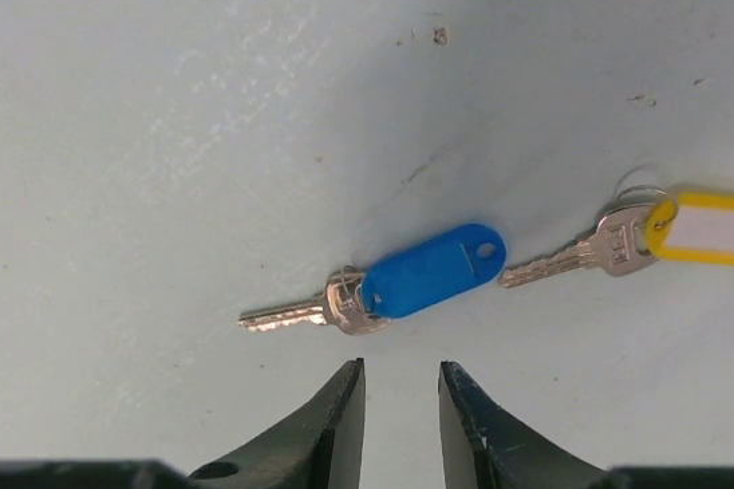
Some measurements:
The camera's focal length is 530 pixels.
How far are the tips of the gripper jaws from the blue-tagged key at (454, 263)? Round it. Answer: I'd put it at 4 centimetres.
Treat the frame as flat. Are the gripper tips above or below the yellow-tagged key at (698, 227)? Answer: The gripper tips appear below the yellow-tagged key at (698, 227) in the frame.
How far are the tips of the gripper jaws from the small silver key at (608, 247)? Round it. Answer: I'd put it at 8 centimetres.
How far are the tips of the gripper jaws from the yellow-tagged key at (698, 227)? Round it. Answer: I'd put it at 10 centimetres.
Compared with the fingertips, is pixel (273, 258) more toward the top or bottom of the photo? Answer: Pixel (273, 258) is nearer the top of the photo than the fingertips.
